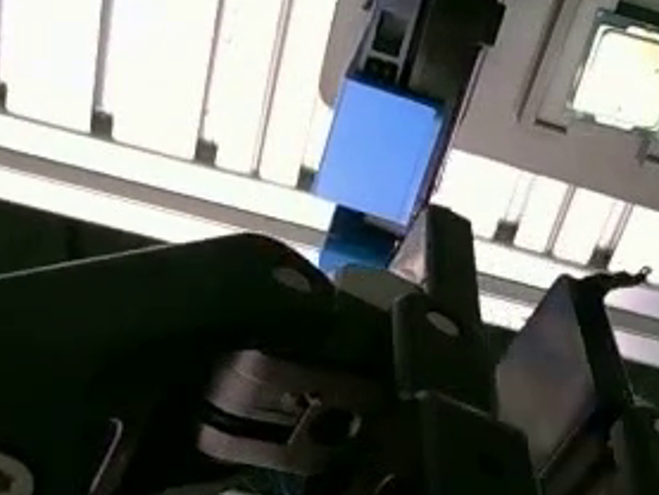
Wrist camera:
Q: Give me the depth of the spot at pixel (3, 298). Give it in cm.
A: The depth is 9.1 cm.
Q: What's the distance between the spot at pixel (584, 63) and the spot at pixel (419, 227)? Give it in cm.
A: Just about 19.7 cm.
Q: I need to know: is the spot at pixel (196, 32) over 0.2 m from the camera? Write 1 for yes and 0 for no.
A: 1
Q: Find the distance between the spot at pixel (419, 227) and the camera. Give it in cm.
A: 14.6 cm or so.
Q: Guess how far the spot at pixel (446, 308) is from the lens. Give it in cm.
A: Somewhere near 12.0 cm.
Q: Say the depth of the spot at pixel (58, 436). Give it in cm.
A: Close to 7.8 cm.
